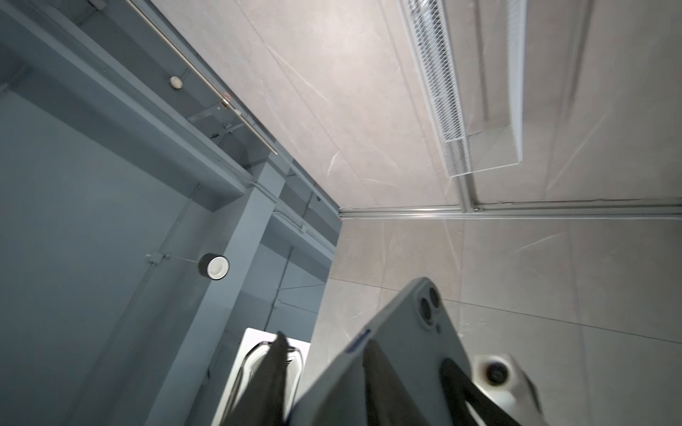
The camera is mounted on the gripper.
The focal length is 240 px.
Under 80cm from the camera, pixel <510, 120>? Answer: Yes
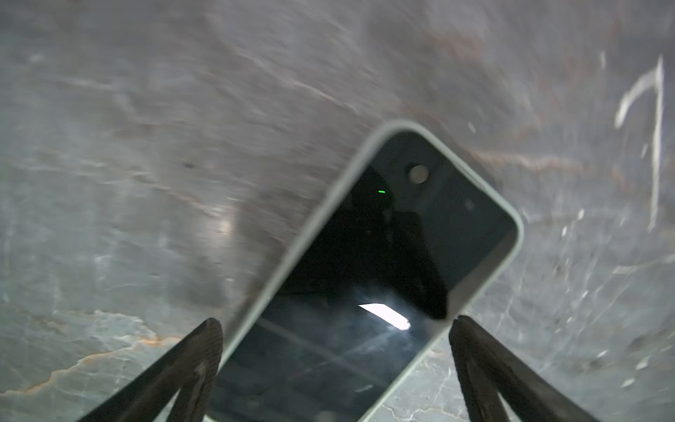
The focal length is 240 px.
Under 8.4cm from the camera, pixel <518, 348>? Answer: No
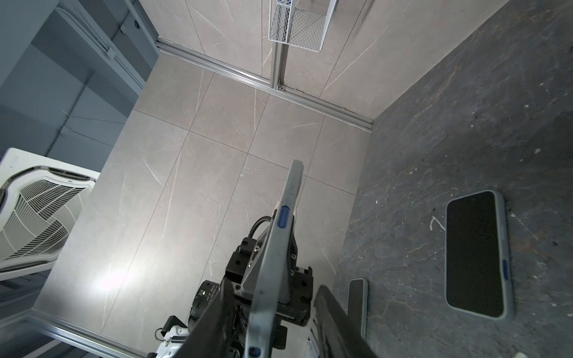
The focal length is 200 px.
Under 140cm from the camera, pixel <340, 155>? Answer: Yes
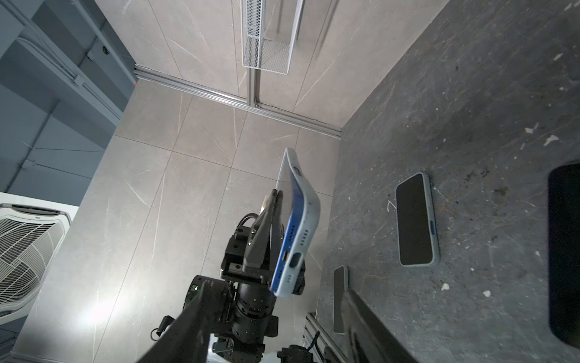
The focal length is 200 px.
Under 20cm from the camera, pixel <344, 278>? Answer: No
